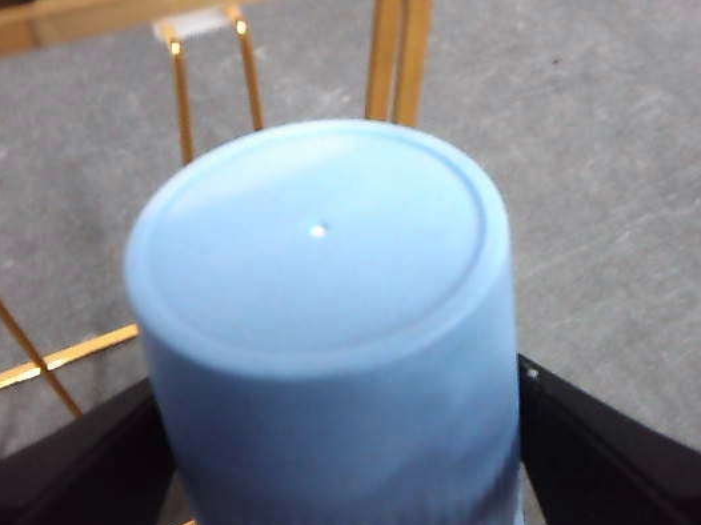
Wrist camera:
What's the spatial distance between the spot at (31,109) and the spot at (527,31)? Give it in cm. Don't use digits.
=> Thirty-five centimetres.
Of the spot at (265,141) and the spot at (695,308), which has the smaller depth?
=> The spot at (265,141).
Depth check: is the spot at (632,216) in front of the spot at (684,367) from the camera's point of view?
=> No.
